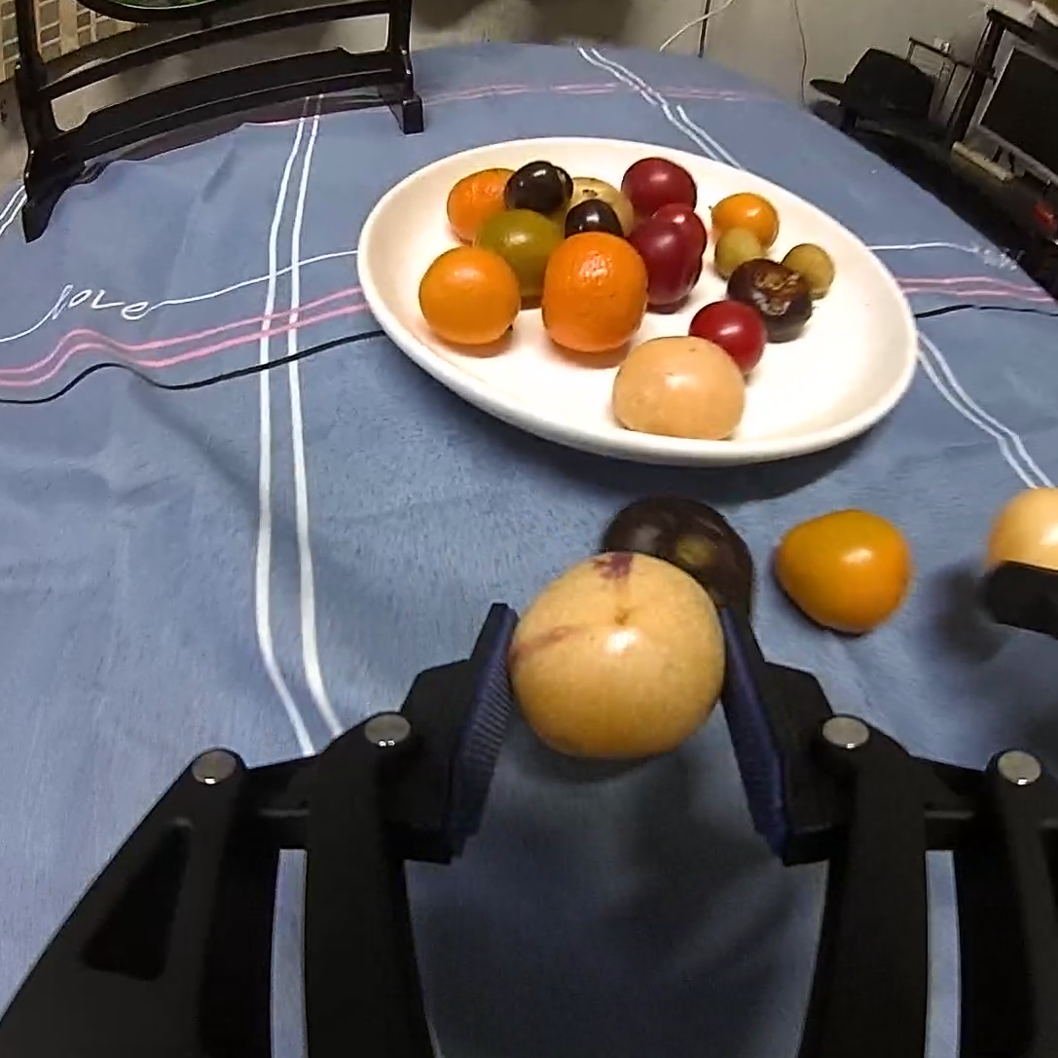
Would the right arm have the shorter reach to the round silver screw at [844, 731], if arms stood at the photo's left and right edges?
A) yes
B) no

A)

Which way would a fan aimed from the smooth round tan fruit at [617, 666] at the round silver screw at [844, 731] push the air, right or left as seen by the camera?
A) right
B) left

A)

